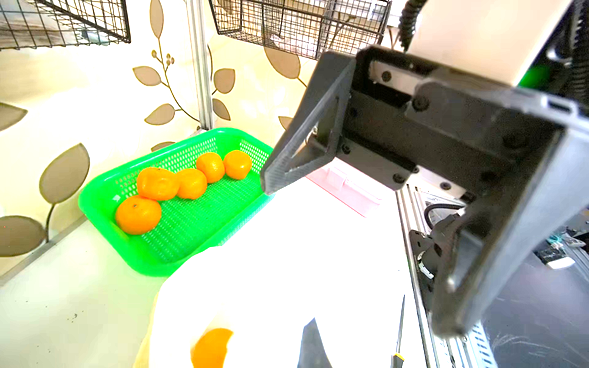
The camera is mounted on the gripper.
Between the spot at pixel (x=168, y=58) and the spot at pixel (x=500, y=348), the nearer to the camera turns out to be the spot at pixel (x=500, y=348).
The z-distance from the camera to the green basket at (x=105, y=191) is 15.3 inches.
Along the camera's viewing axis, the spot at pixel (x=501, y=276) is 2.5 inches out.
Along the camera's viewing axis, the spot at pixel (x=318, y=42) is 17.0 inches out.
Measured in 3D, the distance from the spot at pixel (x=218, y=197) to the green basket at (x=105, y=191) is 8.4 inches.
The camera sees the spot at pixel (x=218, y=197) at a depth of 20.6 inches.
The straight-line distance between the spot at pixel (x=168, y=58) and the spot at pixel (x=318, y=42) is 16.3 inches.
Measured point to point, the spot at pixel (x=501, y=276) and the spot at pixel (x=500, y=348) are 21.0 inches apart.
